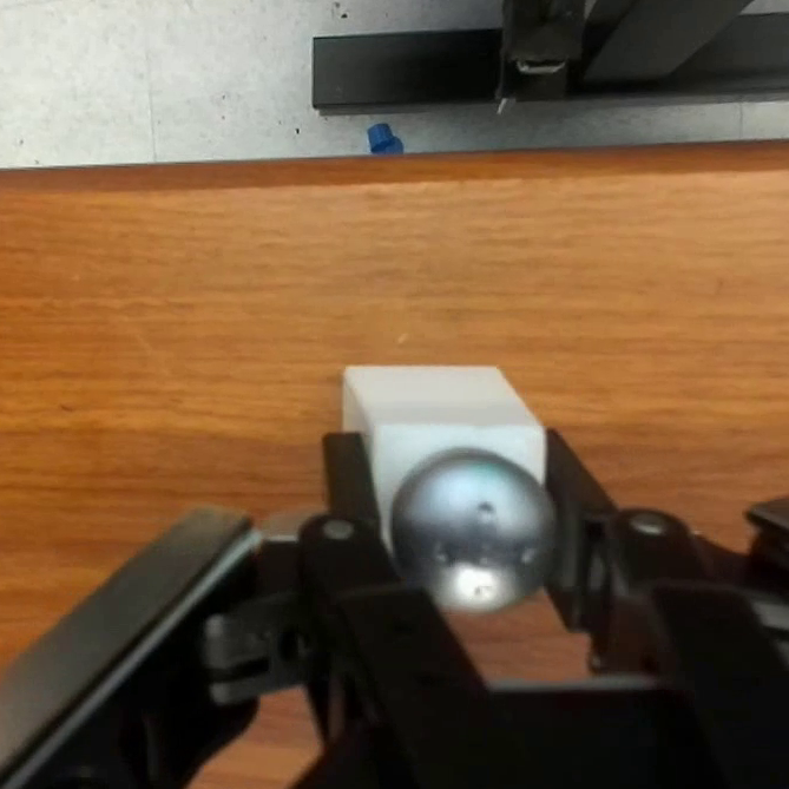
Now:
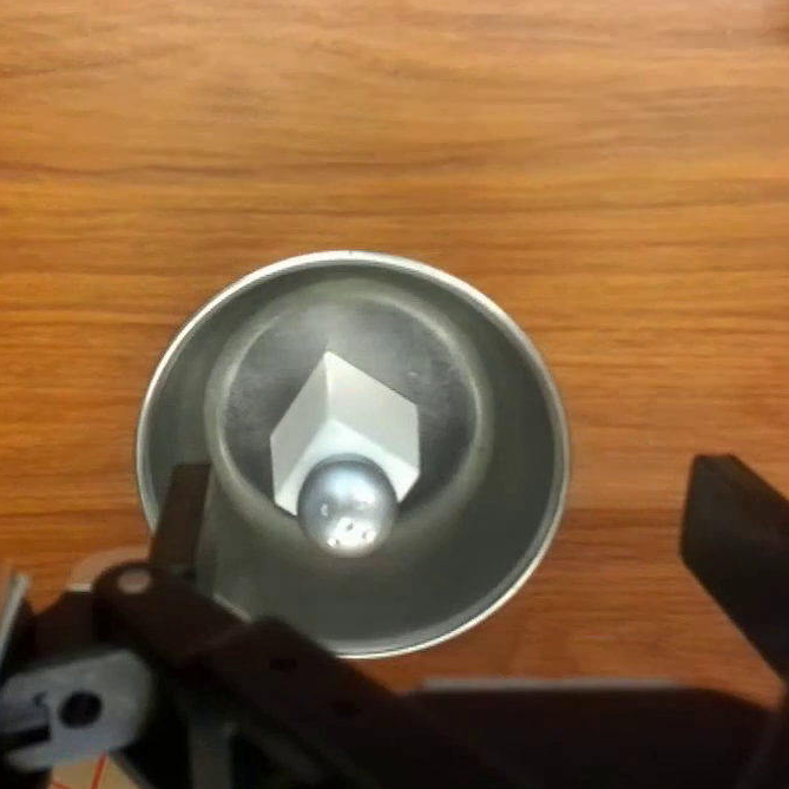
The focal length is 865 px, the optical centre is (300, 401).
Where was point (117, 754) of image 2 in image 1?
on the gripper
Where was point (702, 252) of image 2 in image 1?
out of view
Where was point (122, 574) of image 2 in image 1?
on the gripper
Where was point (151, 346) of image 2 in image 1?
out of view
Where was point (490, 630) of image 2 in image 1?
out of view
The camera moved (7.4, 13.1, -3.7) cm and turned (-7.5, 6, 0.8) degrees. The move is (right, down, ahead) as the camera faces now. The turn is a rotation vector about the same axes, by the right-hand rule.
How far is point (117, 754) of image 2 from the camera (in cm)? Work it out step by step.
In image 1: it moves with the camera, so can't triangulate
Depth ≈ 11.6 cm
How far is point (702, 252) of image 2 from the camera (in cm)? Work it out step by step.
In image 1: out of view, so can't triangulate
Depth ≈ 26.5 cm
